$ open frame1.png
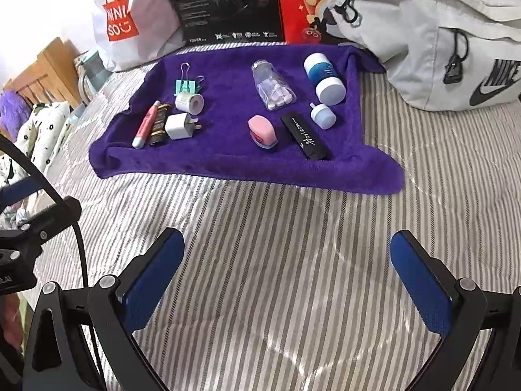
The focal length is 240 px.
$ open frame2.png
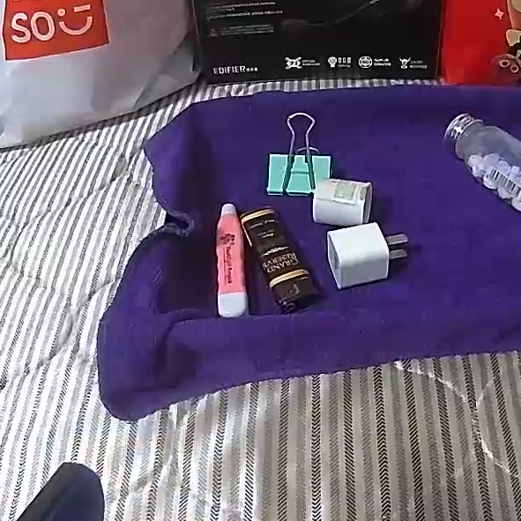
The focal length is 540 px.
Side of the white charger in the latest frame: right.
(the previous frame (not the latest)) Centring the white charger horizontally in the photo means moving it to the right.
